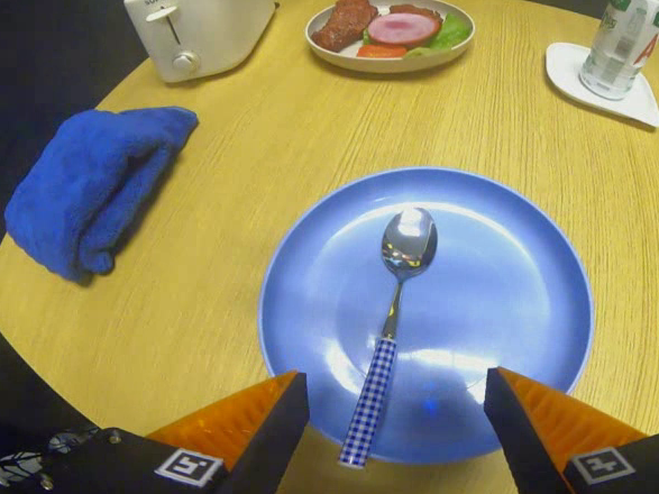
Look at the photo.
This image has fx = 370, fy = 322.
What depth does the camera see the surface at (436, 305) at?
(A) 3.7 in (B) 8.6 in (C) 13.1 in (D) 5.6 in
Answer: B
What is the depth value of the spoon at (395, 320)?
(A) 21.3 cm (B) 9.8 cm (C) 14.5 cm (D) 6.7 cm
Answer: A
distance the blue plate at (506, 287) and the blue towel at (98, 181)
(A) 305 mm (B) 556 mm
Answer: A
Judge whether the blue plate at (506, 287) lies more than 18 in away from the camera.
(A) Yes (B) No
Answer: B
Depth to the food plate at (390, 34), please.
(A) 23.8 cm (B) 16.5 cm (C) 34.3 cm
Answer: C
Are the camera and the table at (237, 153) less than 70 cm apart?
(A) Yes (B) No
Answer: A
